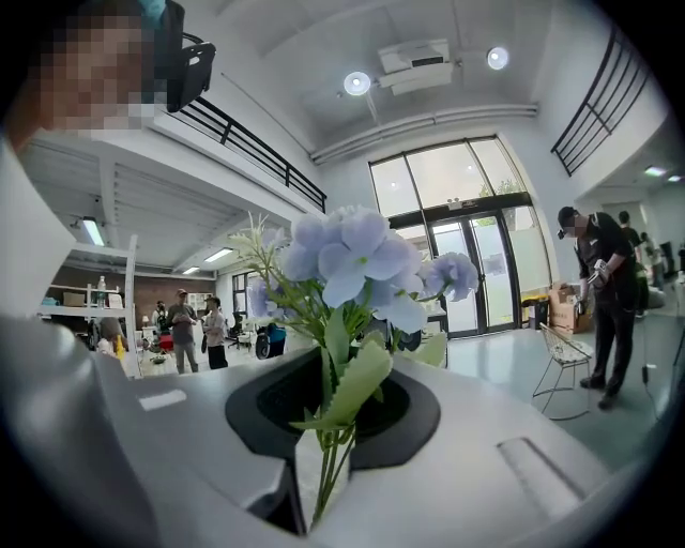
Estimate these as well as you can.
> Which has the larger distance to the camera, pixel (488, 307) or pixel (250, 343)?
pixel (250, 343)
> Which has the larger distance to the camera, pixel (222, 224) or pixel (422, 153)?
pixel (422, 153)
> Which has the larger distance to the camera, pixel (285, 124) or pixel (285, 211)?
pixel (285, 124)
